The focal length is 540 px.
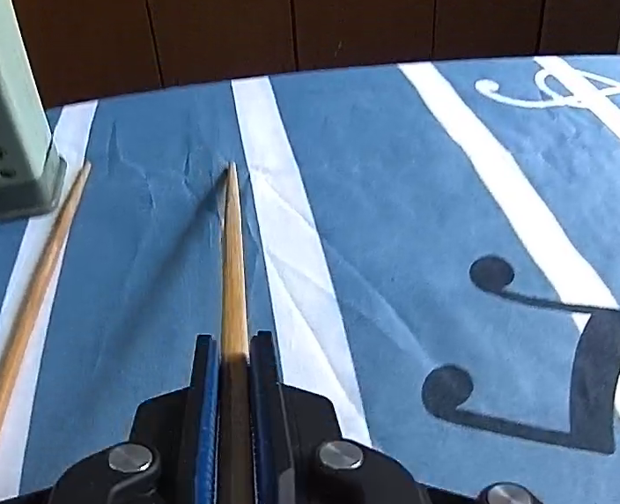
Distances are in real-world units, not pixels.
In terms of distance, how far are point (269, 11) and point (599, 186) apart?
4.000 feet

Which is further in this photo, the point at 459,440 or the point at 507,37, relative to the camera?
the point at 507,37

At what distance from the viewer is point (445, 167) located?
12.14 inches

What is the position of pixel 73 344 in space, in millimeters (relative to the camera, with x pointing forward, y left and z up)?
(219, 102, -41)

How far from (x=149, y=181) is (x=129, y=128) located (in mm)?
68

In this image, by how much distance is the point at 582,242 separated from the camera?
0.260 metres

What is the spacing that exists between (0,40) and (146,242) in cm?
12.8

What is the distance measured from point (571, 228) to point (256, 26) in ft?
4.127

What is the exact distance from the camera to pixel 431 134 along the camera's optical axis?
334 millimetres

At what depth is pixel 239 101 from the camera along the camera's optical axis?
367 millimetres

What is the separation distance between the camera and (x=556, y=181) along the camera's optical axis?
29.8 centimetres

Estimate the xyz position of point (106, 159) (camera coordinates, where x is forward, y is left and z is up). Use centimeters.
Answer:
(32.1, 12.7, 5.7)

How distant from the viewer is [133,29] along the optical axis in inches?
50.19

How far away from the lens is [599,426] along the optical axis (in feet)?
0.609

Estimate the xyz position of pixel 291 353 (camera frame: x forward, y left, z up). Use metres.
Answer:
(0.217, 0.007, -0.041)

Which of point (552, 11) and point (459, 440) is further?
point (552, 11)

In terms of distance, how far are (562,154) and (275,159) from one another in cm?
18.2

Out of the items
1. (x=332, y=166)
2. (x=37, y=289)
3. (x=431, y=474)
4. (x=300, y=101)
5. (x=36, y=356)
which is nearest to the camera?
(x=431, y=474)

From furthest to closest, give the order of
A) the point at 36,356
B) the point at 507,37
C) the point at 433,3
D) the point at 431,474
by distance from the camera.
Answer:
the point at 507,37 → the point at 433,3 → the point at 36,356 → the point at 431,474

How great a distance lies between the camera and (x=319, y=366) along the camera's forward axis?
21.3 cm

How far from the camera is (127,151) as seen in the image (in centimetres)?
32.6

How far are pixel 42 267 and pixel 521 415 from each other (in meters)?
0.229

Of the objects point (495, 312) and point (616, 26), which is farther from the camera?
point (616, 26)
